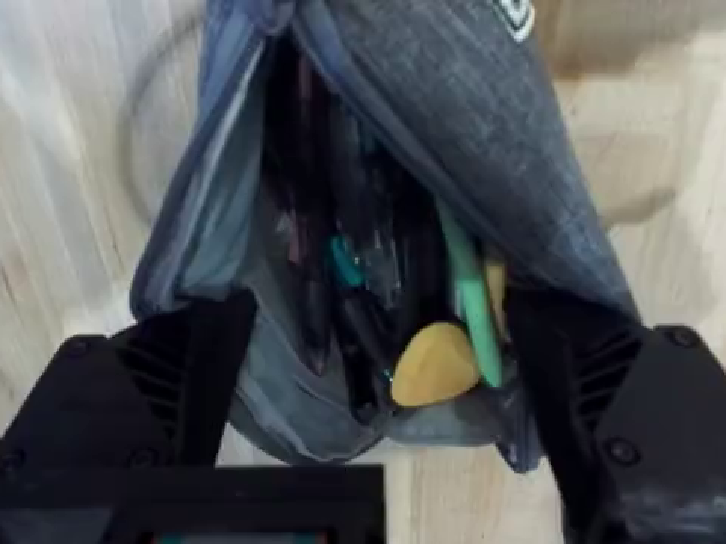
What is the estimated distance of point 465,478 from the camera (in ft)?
1.00

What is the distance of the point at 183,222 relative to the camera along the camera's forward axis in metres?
0.18

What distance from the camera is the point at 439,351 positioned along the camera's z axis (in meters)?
0.22

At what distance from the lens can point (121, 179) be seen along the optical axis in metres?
0.24

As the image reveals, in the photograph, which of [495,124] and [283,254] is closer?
[495,124]

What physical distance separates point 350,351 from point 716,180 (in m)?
0.16

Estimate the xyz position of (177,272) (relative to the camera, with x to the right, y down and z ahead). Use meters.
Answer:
(-0.061, 0.000, 0.185)

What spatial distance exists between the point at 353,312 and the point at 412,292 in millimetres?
27

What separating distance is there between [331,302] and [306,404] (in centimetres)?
4.5

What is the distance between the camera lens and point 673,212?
0.21 m

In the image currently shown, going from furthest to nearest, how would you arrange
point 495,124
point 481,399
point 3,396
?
point 3,396
point 481,399
point 495,124

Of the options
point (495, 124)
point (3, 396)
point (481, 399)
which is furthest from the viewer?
point (3, 396)

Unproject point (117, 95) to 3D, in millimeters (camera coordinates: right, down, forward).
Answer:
(-96, -69, 218)

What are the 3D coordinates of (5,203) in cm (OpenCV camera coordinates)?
(-15.9, -3.1, 24.9)

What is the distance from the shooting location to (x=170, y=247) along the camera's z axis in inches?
7.21

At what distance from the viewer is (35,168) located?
239 mm

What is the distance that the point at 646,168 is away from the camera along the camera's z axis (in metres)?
0.21

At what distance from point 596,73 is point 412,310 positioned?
108mm

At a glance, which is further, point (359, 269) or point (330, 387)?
point (330, 387)

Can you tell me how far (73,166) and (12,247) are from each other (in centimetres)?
5.8

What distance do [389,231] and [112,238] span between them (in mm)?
130

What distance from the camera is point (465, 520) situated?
1.056ft

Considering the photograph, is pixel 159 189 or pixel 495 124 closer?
pixel 495 124
